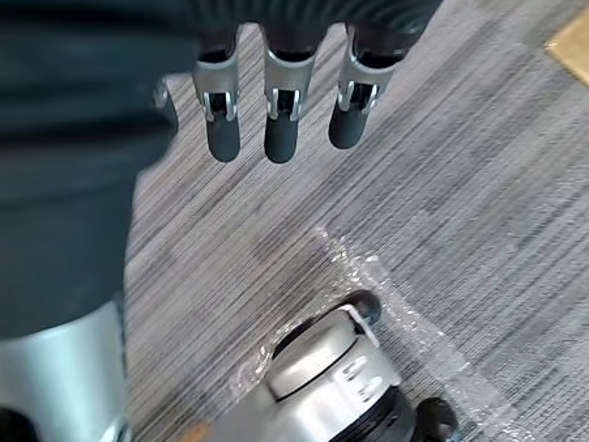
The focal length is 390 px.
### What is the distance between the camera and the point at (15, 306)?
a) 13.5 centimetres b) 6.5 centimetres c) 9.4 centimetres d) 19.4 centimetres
b)

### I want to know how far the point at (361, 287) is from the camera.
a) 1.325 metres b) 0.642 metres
b)

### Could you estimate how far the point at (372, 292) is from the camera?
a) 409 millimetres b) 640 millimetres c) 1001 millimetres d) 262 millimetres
b)

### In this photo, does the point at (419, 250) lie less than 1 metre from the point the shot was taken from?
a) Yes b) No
a)

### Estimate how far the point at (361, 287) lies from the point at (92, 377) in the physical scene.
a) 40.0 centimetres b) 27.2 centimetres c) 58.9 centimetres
c)

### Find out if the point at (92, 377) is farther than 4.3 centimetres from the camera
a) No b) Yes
b)

